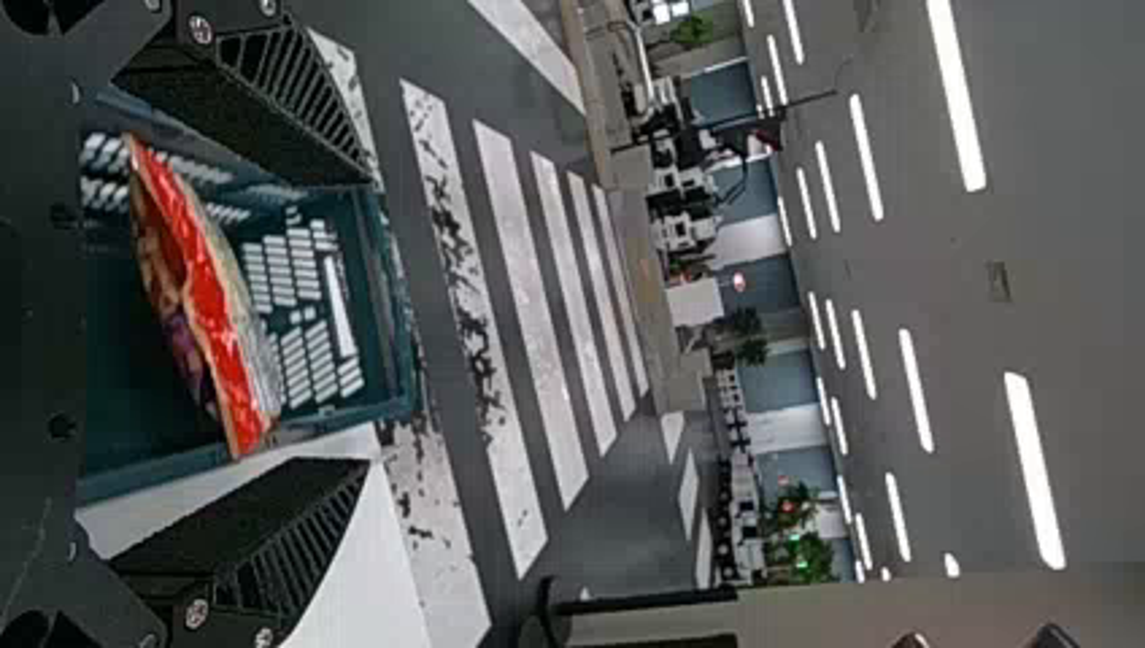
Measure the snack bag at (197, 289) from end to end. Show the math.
True size ≈ 17.5 cm
Edge pixels: (129, 135), (263, 439)
Size in the image = √((263 − 129)² + (439 − 135)²) = 332 px
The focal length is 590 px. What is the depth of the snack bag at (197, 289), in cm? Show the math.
Distance = focal length × true size ÷ size in the image = 590 × 17.5 ÷ 332 = 31.1 cm
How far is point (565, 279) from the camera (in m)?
4.25
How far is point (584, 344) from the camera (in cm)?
435.3
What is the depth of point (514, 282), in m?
3.27
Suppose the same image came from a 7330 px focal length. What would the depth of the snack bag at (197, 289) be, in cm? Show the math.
Distance = focal length × true size ÷ size in the image = 7330 × 17.5 ÷ 332 = 386.4 cm
